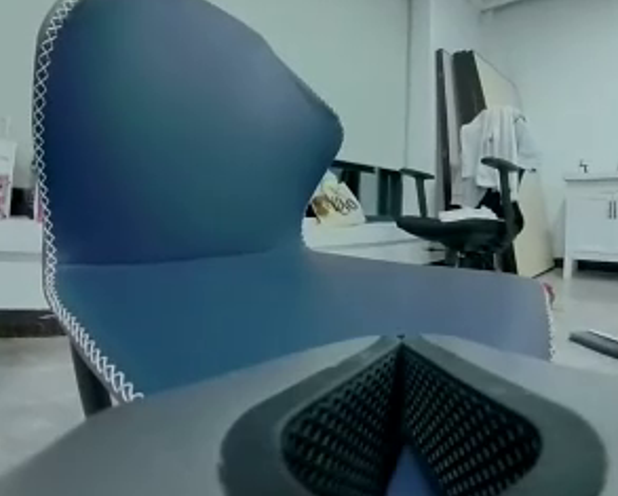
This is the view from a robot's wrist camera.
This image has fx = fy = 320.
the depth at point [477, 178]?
170.4 cm from the camera.

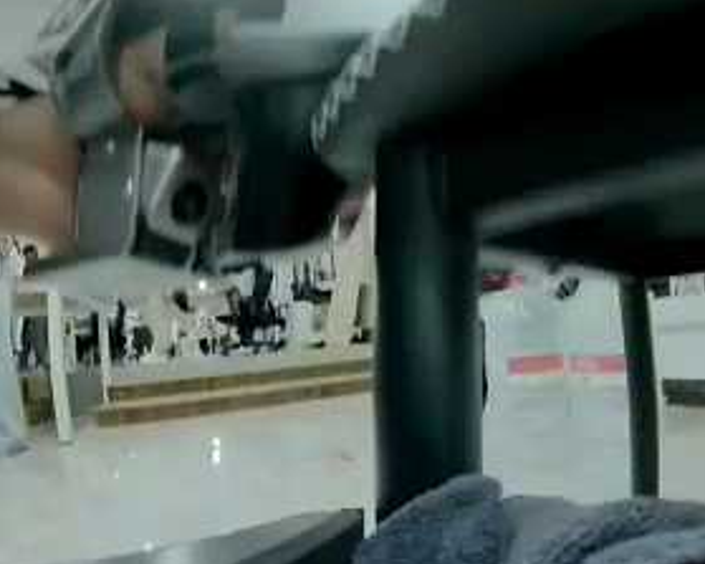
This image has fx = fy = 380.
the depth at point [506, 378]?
109.5 cm from the camera.

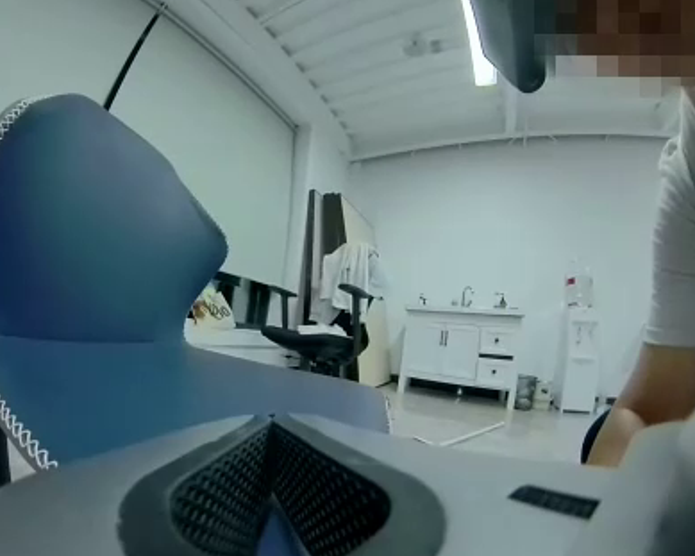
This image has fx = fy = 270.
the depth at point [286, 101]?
243.6 cm from the camera.

